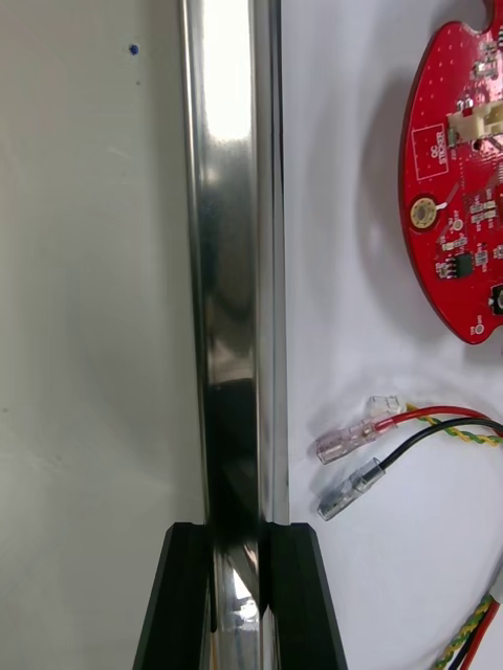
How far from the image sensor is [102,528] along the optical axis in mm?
119

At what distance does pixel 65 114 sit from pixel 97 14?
0.064 feet

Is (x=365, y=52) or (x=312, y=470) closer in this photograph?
(x=365, y=52)

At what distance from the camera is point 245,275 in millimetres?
72

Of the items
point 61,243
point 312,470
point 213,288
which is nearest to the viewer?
point 213,288

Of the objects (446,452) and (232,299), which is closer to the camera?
(232,299)

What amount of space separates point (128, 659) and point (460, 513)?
0.389 ft

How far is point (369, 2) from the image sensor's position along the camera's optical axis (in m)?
0.083

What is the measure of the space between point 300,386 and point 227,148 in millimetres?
63

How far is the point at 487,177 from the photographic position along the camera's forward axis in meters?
0.084

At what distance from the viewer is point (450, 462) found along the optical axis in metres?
0.121

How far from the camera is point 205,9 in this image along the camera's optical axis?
62mm

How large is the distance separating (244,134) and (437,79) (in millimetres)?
41

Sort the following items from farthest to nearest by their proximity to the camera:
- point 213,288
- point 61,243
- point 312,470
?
1. point 312,470
2. point 61,243
3. point 213,288

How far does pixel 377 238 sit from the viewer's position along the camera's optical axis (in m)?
0.099

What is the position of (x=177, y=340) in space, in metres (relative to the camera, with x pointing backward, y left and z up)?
(-0.101, 0.016, -0.001)

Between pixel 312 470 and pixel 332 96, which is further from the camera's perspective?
pixel 312 470

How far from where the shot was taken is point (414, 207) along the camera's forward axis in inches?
3.25

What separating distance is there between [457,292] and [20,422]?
11.1 centimetres

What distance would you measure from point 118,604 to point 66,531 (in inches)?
1.27

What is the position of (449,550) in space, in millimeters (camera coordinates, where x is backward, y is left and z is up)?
(-132, -66, -70)

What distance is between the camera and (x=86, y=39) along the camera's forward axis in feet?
0.263

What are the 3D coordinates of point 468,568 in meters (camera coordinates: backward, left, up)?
(-0.135, -0.075, -0.078)
